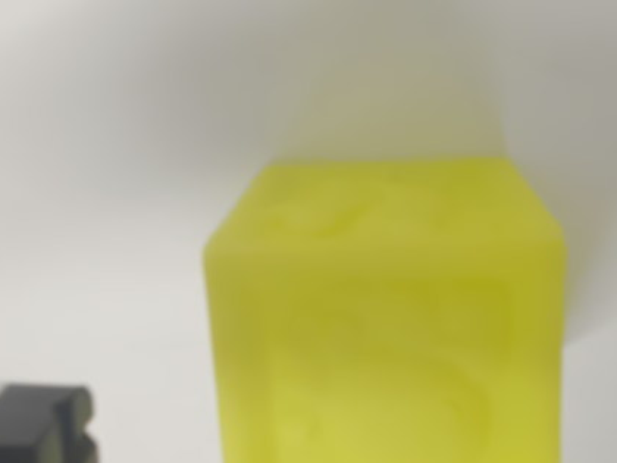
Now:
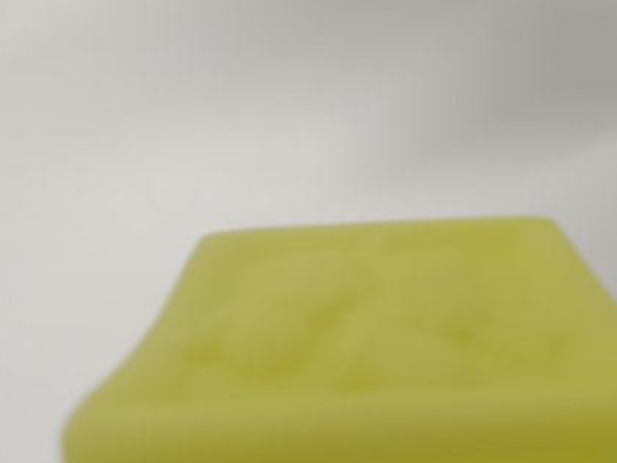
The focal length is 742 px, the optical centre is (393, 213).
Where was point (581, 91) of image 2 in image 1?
out of view
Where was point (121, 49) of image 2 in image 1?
out of view
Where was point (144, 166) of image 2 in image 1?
[10, 265]
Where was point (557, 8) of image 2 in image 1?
out of view
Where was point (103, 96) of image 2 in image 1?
out of view
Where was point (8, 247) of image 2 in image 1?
out of view
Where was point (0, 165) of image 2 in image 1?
out of view
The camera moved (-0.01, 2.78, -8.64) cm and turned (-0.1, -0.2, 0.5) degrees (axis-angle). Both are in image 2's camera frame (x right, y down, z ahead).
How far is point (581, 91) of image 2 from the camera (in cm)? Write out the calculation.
Same point in image 1: out of view, so can't triangulate
Depth by eye ≈ 24.3 cm
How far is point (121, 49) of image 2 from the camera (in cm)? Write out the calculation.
Same point in image 1: out of view, so can't triangulate
Depth by eye ≈ 24.2 cm
